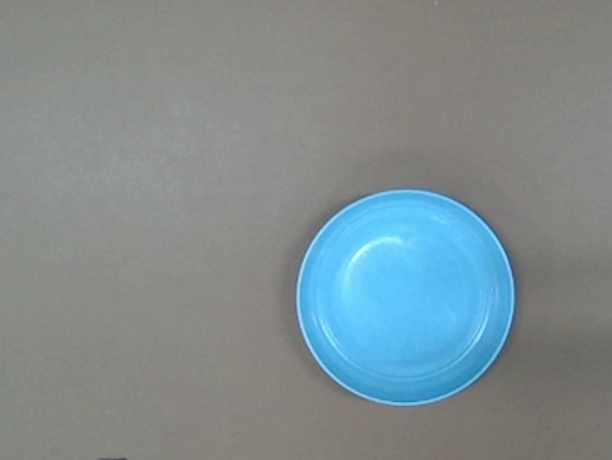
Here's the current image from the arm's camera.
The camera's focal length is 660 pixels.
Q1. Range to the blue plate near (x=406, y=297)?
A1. approx. 61.7 cm

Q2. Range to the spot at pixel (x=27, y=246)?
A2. approx. 65.1 cm

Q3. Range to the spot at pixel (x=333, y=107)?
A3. approx. 62.2 cm

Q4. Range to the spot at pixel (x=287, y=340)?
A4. approx. 63.3 cm

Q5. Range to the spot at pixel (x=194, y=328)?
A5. approx. 64.0 cm

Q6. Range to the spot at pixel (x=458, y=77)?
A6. approx. 61.2 cm

